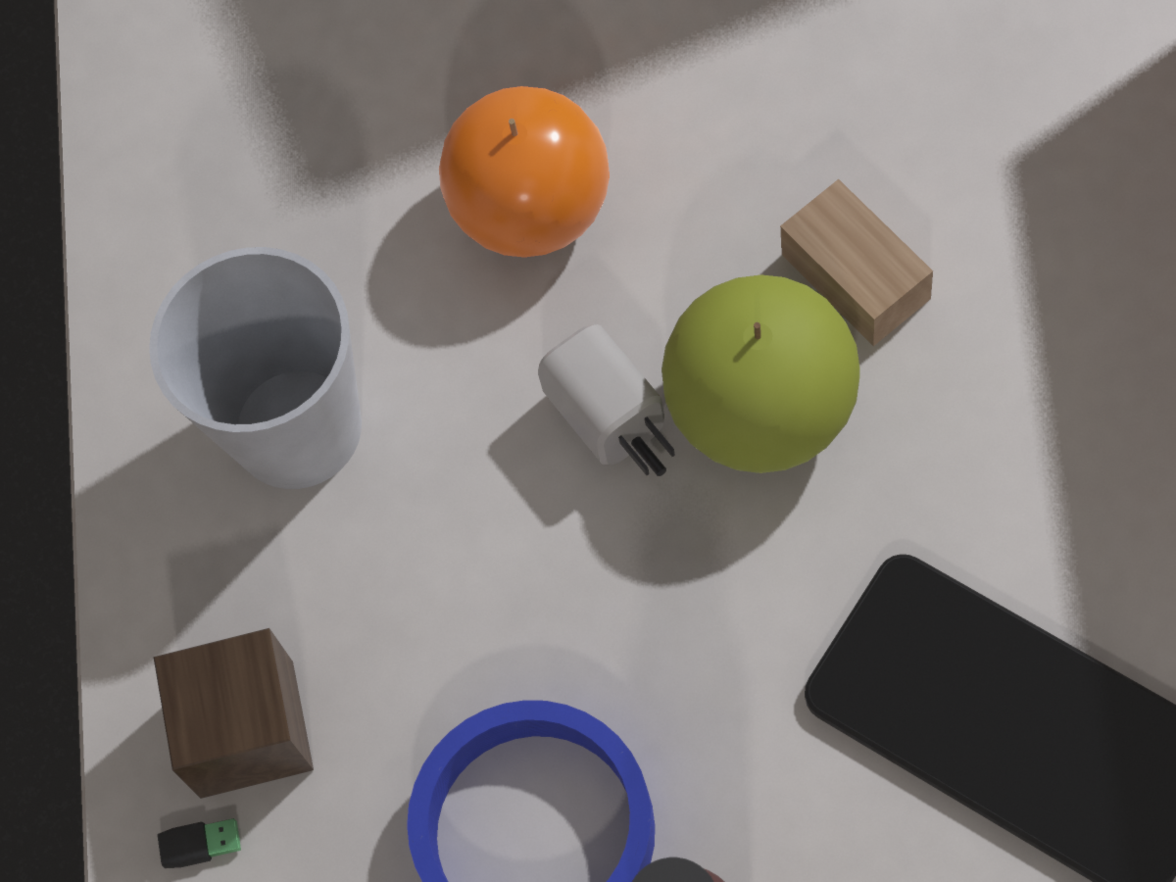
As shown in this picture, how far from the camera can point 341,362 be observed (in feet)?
3.04

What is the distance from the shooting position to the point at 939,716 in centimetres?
93.9

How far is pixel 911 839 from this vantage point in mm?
931

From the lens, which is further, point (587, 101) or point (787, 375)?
point (587, 101)

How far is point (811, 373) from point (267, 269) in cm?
21.4

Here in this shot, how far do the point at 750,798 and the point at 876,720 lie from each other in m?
0.06

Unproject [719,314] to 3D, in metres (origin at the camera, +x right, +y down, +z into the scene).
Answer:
(0.050, -0.048, 0.944)

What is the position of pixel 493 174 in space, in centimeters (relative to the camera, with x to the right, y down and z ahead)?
(-3.8, -10.6, 98.5)

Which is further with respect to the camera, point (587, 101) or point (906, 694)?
point (587, 101)

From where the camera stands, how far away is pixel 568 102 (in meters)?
1.00

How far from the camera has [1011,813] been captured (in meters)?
0.92

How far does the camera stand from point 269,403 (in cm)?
101.9

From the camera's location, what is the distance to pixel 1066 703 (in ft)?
3.07

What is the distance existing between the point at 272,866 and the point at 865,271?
0.33 m

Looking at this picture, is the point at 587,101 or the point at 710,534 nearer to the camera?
the point at 710,534

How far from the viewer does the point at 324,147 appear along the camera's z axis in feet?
3.50

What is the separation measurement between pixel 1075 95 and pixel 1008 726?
0.915ft

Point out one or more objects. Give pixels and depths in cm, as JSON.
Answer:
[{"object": "USB stick", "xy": [197, 843], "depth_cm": 94.8}, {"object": "cube", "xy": [232, 713], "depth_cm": 92.6}]
